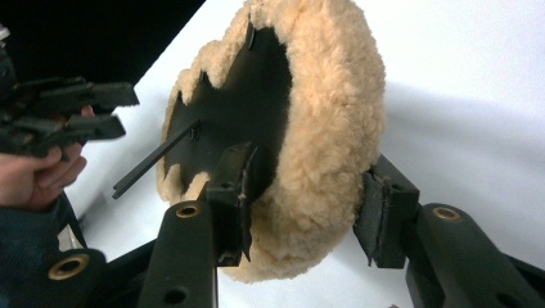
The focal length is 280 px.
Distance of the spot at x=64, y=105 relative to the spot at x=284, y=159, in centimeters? Around 28.2 cm
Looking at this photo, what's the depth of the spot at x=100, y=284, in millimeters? Around 55 mm
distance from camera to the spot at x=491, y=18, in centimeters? Around 21.9 cm
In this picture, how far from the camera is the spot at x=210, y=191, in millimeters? Around 75 mm
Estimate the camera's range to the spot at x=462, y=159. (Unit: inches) Around 7.2 in
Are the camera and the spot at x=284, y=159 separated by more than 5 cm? Yes
